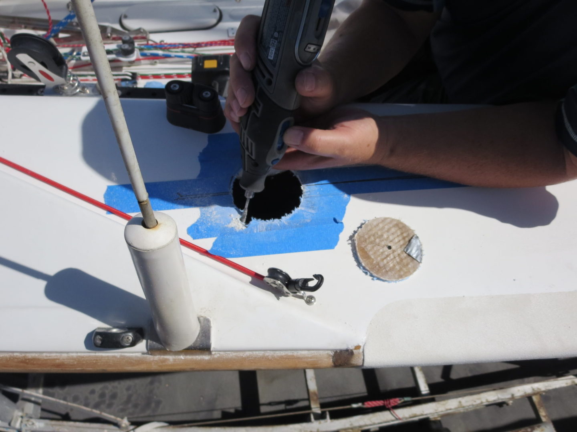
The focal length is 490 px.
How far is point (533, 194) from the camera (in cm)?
72.7
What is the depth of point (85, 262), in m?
0.611
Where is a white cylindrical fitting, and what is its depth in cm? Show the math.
Location: (163, 279)
Edge pixels: (140, 213), (183, 348)
Size in pixels = sqrt((183 - 140)**2 + (348 - 213)**2) = 142 px
Physical size ~ 13.1 cm
Distance from the camera = focal length * physical size / size in pixels = 490 * 13.1 / 142 = 45.2 cm
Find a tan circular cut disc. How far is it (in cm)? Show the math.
Location: (385, 249)
Edge pixels: (367, 222), (404, 277)
Size in pixels = sqrt((404 - 367)**2 + (277 - 222)**2) = 66 px
Physical size ~ 9.0 cm
Distance from the camera = focal length * physical size / size in pixels = 490 * 9.0 / 66 = 66.8 cm
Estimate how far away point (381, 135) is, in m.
0.668
